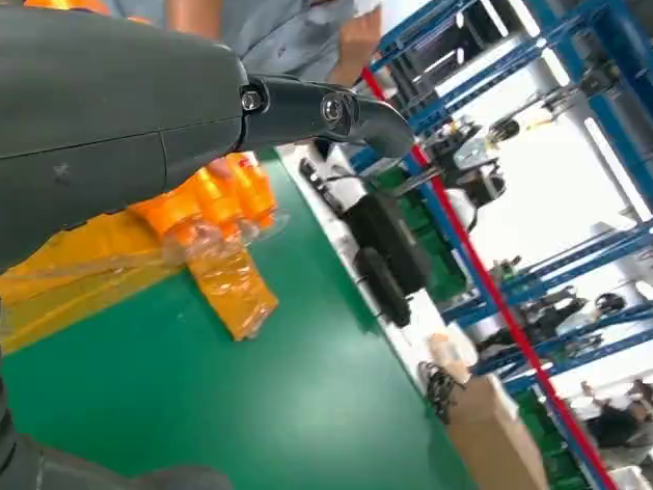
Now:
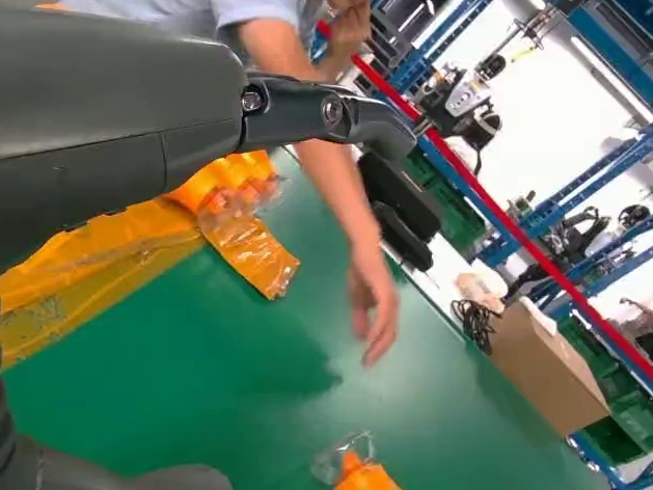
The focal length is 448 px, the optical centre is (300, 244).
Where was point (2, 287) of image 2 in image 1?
out of view
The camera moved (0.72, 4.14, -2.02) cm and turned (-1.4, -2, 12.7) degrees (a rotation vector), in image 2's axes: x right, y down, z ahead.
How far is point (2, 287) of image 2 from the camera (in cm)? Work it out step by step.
Match in image 1: out of view, so can't triangulate
Depth ≈ 31.8 cm
